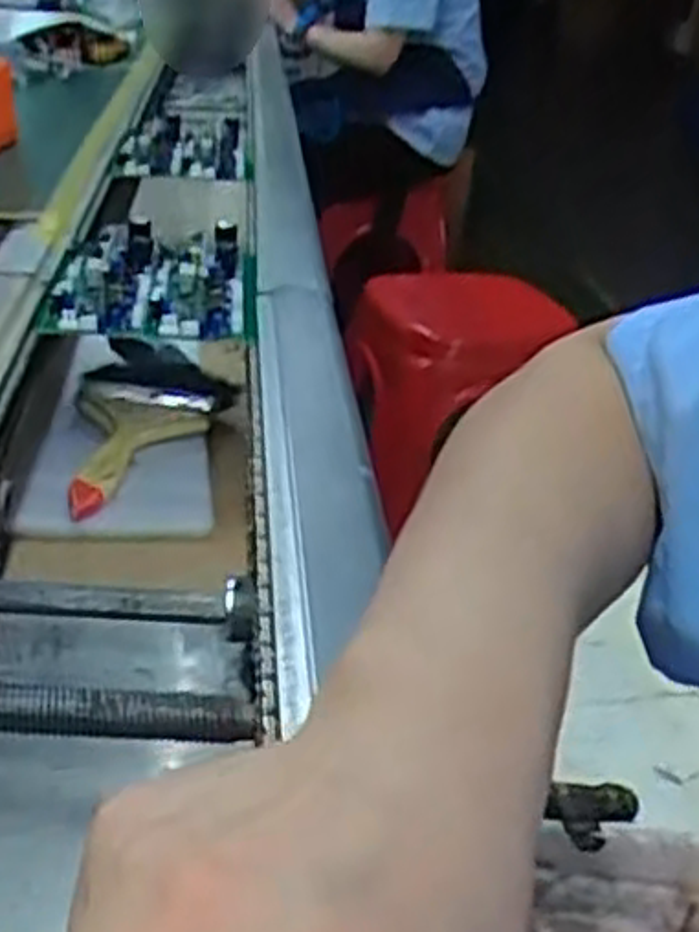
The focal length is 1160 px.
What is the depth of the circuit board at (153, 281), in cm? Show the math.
Opposite edges: (46, 293), (243, 297)
Actual span ≈ 12.6 cm
Span in the image = √((243 − 46)² + (297 − 293)²) = 197 px
Distance from the camera = focal length × actual span ÷ span in the image = 1160 × 12.6 ÷ 197 = 74.2 cm
